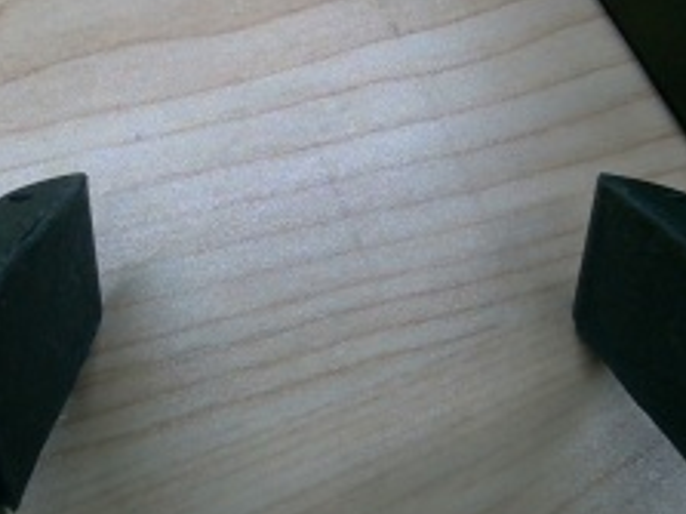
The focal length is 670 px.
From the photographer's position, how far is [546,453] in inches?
3.85

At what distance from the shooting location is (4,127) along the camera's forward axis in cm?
11.0

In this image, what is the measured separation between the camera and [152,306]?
0.101 m

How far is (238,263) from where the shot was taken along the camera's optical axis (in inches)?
4.12

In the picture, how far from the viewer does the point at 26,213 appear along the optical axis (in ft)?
0.245

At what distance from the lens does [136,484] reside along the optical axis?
9.2cm

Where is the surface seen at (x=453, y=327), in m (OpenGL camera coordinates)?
(0.017, -0.011, -0.104)

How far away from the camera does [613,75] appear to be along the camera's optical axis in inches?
4.88

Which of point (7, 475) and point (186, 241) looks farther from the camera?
point (186, 241)

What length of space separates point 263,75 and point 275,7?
16 mm

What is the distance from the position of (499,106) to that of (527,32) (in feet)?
0.059

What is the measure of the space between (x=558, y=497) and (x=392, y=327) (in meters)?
0.032

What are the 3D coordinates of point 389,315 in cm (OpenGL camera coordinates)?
(0.7, -0.9, -10.4)

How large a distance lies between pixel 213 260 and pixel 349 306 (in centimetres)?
2.2

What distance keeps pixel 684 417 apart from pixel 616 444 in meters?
0.023

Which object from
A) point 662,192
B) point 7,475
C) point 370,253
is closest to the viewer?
point 7,475

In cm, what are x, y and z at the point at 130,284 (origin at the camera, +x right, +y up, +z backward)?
(-3.3, -0.4, -10.2)

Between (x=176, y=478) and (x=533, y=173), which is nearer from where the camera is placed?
(x=176, y=478)

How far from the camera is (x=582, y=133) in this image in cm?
11.9

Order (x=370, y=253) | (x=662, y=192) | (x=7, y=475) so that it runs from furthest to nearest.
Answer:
1. (x=370, y=253)
2. (x=662, y=192)
3. (x=7, y=475)

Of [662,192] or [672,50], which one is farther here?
[672,50]

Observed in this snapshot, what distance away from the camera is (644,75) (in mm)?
124
